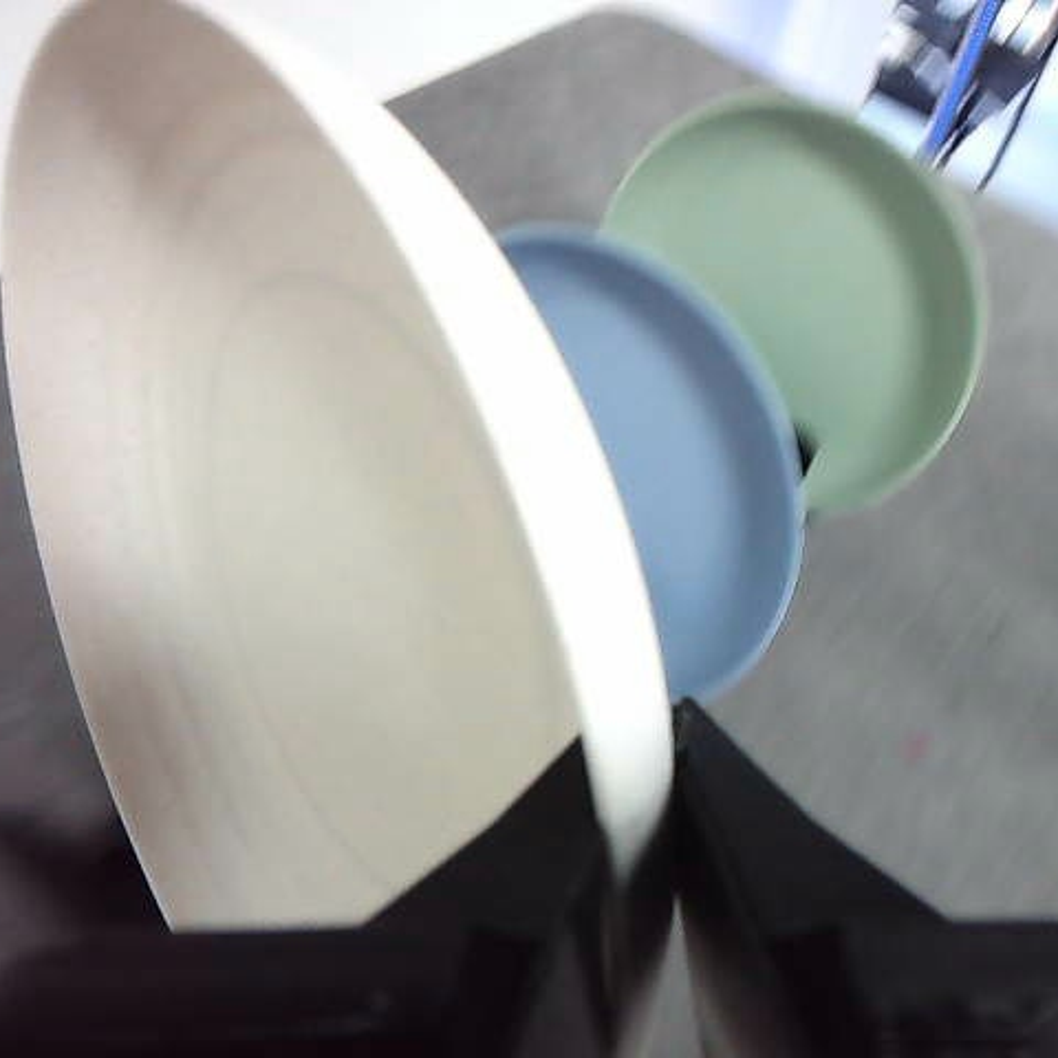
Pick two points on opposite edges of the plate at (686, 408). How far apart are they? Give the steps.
Actual size ≈ 16.1 cm
Edges: (609, 238), (764, 648)
Size in the image = sqrt((764 - 609)^2 + (648 - 238)^2) = 438 px
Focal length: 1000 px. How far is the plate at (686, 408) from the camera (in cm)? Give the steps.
Depth = focal length * actual size / size in the image = 1000 * 16.1 / 438 = 36.8 cm
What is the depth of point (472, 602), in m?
0.149
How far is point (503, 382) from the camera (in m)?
0.095
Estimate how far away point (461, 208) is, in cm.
10.5
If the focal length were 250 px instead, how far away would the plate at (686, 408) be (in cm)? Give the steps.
Depth = focal length * actual size / size in the image = 250 * 16.1 / 438 = 9.2 cm
